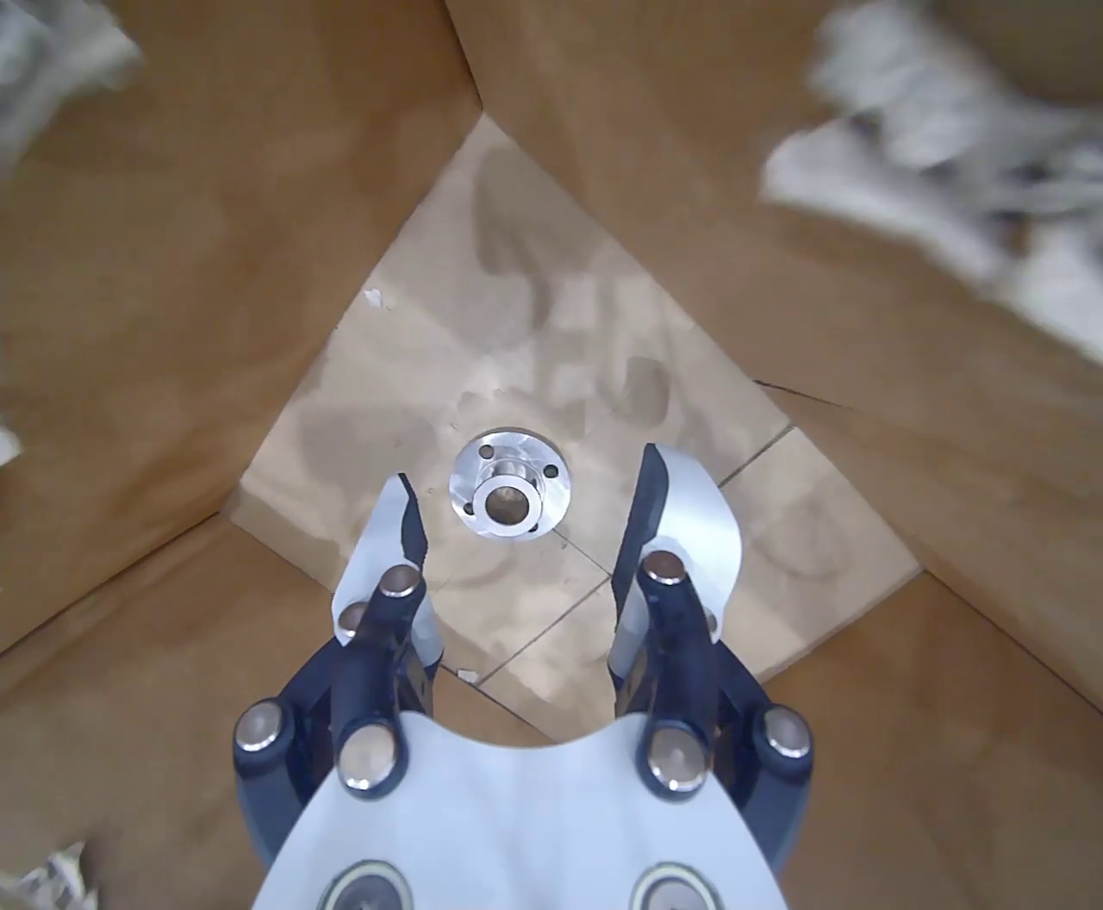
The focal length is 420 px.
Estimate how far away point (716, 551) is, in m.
0.089
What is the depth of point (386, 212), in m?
0.147
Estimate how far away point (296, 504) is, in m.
0.212
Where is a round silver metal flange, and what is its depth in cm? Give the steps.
Pixel: (510, 496)
Opposite edges: (450, 484), (570, 484)
Span in pixels = 570 - 450 = 120 px
Real span ≈ 5.6 cm
Distance = focal length * real span / span in pixels = 420 * 5.6 / 120 = 19.6 cm
